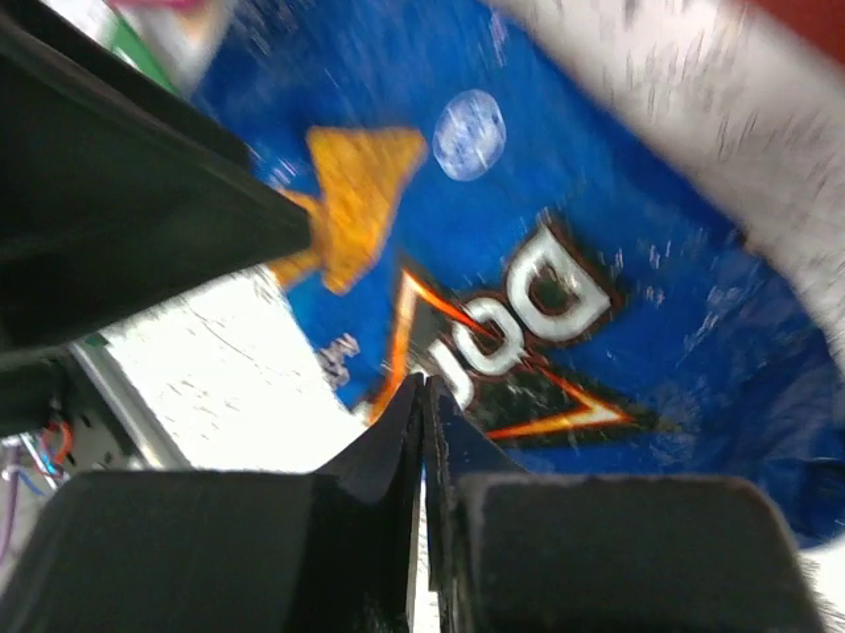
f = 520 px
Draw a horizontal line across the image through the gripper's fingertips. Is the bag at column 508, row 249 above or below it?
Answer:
above
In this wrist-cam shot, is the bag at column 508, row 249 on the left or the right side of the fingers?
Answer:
right
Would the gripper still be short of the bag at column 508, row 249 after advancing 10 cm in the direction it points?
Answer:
no
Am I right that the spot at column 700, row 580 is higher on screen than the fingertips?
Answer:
no
